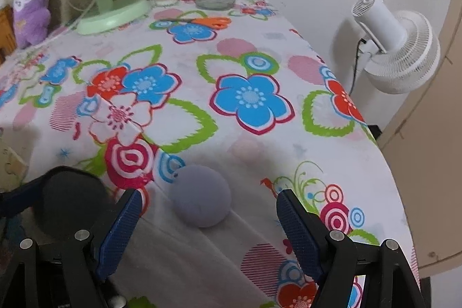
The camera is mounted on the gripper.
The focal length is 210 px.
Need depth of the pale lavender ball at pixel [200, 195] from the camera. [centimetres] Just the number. 14
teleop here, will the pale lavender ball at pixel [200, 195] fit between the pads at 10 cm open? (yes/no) Yes
